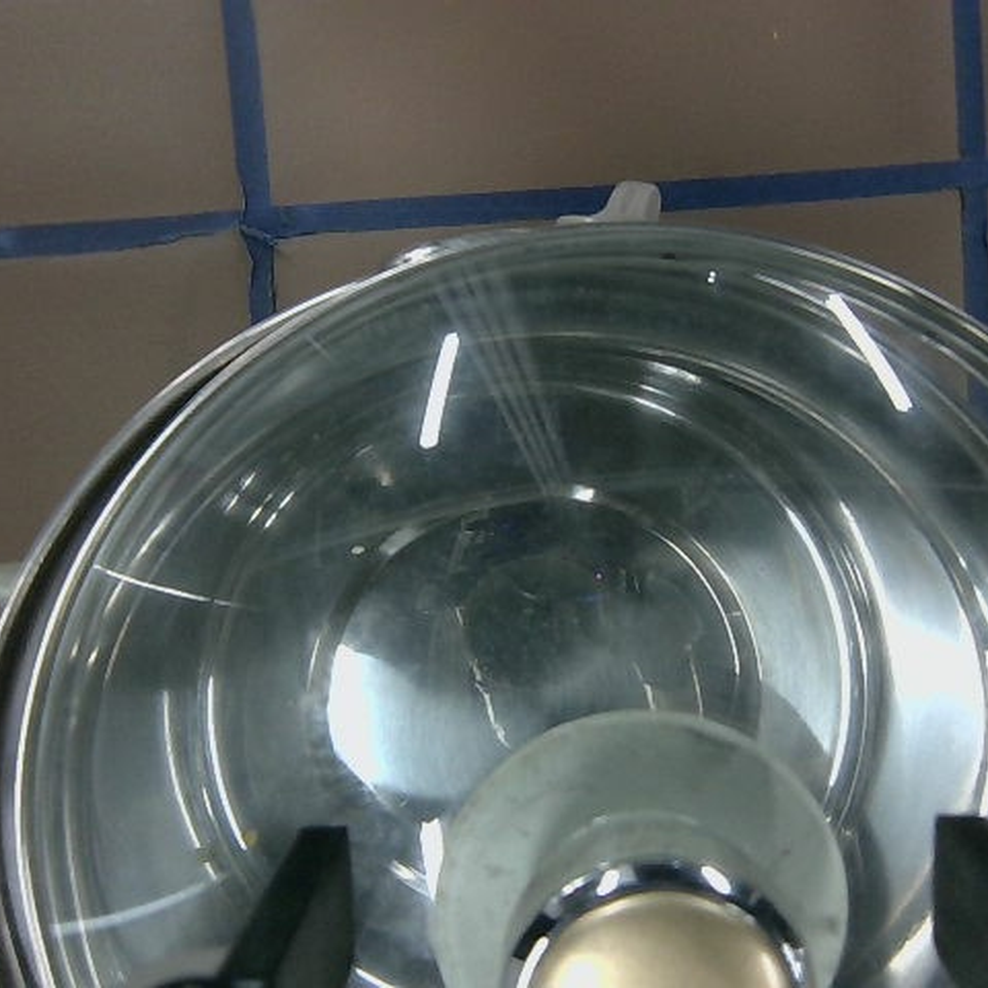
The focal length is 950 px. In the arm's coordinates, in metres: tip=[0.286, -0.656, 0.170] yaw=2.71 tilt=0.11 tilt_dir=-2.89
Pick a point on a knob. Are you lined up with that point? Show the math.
Knob: pixel (653, 960)
Where the gripper would land: (636, 845)
Gap right in the image ≈ -0.003 m
Gap up in the image ≈ -0.003 m
Image right, in the arm's axes = (cos(yaw), sin(yaw)) = (cos(2.71), sin(2.71)) = (-0.908, 0.418)
Image up, in the arm's axes = (-sin(yaw), cos(yaw)) = (-0.418, -0.908)
Move = gap right · image right + gap up · image up = -0.003 · (-0.908, 0.418) + (-0.003) · (-0.418, -0.908) = (0.004, 0.001) m
Target = tip + move = (0.286, -0.656) + (0.004, 0.001) = (0.290, -0.655) m
Length of the move = √(0.004² + 0.001²) = 0.004 m
Lined up (within 0.02 m)? 0.004 < 0.02, so yes
